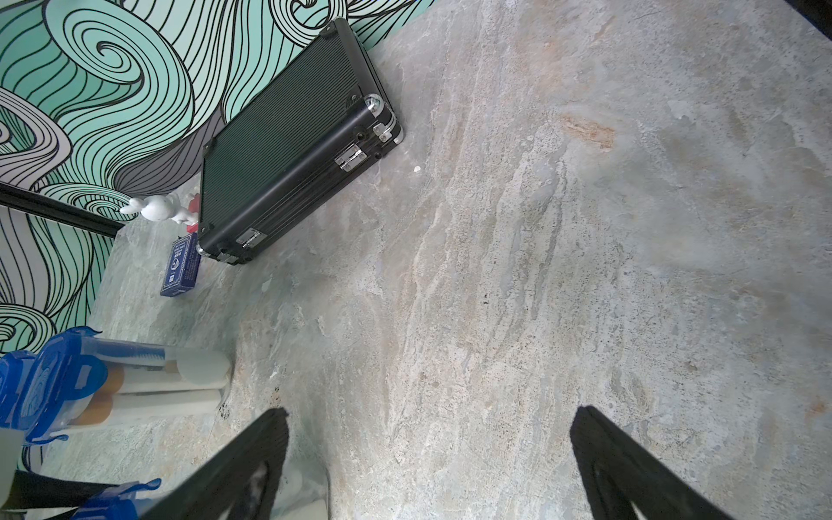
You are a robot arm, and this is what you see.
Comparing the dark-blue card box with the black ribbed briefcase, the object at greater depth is the dark-blue card box.
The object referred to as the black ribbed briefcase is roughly 11 inches long.
